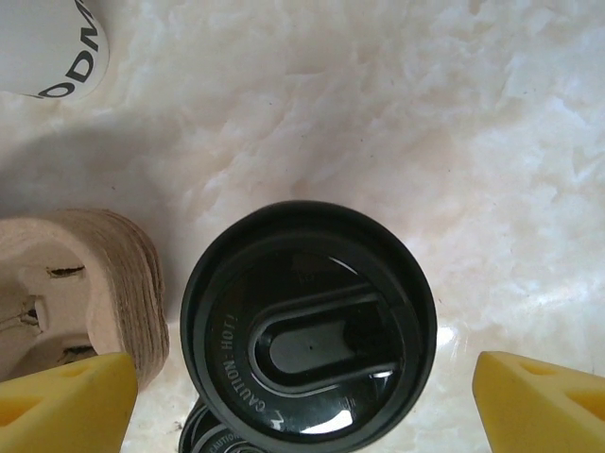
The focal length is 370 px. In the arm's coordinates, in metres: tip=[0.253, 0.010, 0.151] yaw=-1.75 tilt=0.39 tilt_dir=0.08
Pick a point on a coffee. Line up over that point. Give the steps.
Coffee: at (307, 344)
Spot straight below the gripper: (311, 341)
Error right in the picture ≈ -0.001 m
Error up in the picture ≈ -0.001 m
Picture right, in the arm's axes = (cos(yaw), sin(yaw)) = (cos(-1.75), sin(-1.75)) = (-0.178, -0.984)
Picture up, in the arm's axes = (-sin(yaw), cos(yaw)) = (0.984, -0.178)
Move = error right * picture right + error up * picture up = -0.001 * (-0.178, -0.984) + (-0.001) * (0.984, -0.178) = (-0.001, 0.001) m
New position = tip + move = (0.253, 0.010) + (-0.001, 0.001) = (0.252, 0.011) m
Length of the move = sqrt((-0.001)^2 + 0.001^2) = 0.001 m
Lined up before the move (within 0.02 m)? 0.001 < 0.02, so yes
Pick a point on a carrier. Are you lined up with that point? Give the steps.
Carrier: at (76, 283)
Spot straight below the gripper: (311, 341)
Error right in the picture ≈ -0.135 m
Error up in the picture ≈ -0.002 m
Picture right, in the arm's axes = (cos(yaw), sin(yaw)) = (cos(-1.75), sin(-1.75)) = (-0.178, -0.984)
Picture up, in the arm's axes = (-sin(yaw), cos(yaw)) = (0.984, -0.178)
Move = error right * picture right + error up * picture up = -0.135 * (-0.178, -0.984) + (-0.002) * (0.984, -0.178) = (0.022, 0.133) m
New position = tip + move = (0.253, 0.010) + (0.022, 0.133) = (0.275, 0.143) m
Length of the move = sqrt(0.022^2 + 0.133^2) = 0.135 m
Lined up (within 0.02 m)? 0.135 >= 0.02, so no
